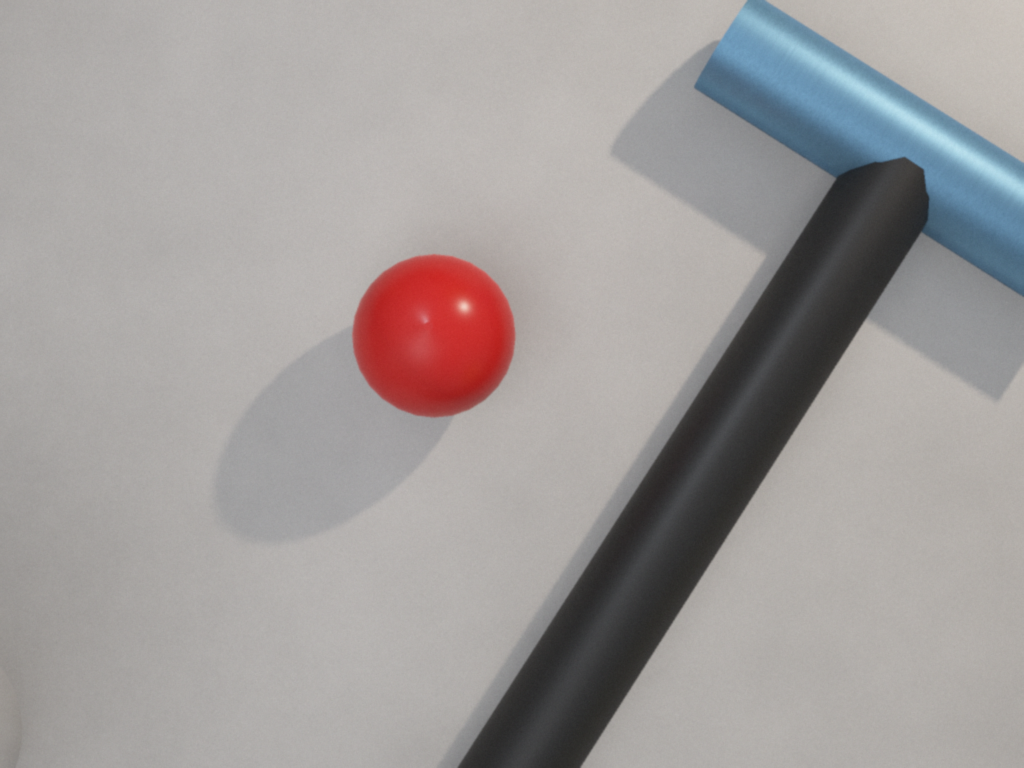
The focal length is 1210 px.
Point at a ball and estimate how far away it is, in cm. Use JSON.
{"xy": [434, 335], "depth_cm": 27.5}
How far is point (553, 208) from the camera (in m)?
0.317
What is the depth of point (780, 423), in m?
0.289
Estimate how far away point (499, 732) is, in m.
0.286
